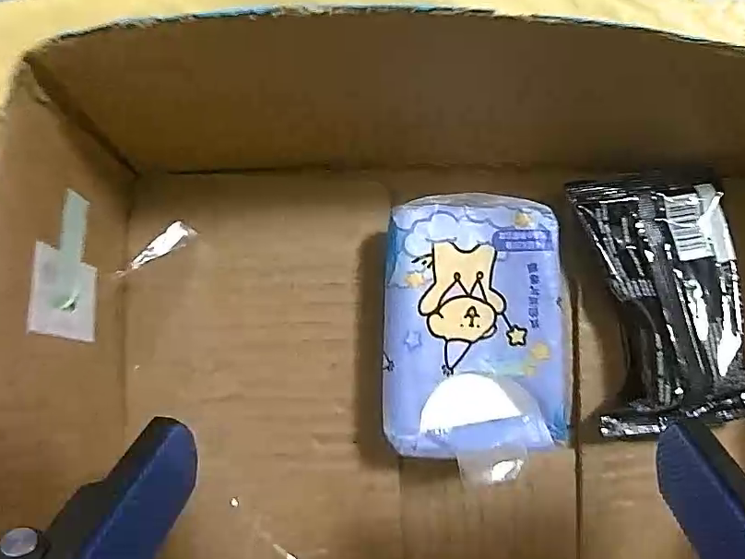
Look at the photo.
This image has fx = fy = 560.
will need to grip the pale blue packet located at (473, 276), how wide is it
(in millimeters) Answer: 72 millimeters
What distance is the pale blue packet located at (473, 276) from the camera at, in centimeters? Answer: 22 centimeters
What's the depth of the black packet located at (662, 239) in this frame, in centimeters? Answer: 24 centimeters
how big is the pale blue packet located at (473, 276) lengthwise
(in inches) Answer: 4 inches
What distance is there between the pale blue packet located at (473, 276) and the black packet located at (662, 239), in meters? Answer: 0.09 meters
